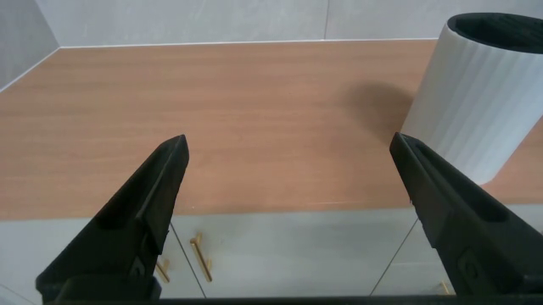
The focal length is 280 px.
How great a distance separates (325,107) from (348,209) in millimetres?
250

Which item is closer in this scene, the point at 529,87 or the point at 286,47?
the point at 529,87

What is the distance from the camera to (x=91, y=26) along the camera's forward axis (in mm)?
758

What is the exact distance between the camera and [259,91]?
607 mm

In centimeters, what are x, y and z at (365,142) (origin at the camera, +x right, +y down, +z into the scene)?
(16.5, -2.3, 48.3)

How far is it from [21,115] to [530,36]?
848 mm

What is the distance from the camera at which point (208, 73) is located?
671 millimetres

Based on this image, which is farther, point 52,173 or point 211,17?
point 211,17

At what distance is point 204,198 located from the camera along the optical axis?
39.6cm

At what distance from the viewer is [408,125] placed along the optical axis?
17.37 inches

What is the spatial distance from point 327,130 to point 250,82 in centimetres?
23.6

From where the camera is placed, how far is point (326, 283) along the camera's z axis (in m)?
0.647

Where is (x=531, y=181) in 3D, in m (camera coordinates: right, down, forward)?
(0.400, 0.040, 0.418)

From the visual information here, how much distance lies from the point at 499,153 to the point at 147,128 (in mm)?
561

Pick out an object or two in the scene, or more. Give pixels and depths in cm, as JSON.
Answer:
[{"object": "holder", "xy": [479, 93], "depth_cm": 32.2}]

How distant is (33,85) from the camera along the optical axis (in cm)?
63.6

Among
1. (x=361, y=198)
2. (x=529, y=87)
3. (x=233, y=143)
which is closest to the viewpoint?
(x=529, y=87)

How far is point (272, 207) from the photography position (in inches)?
15.15
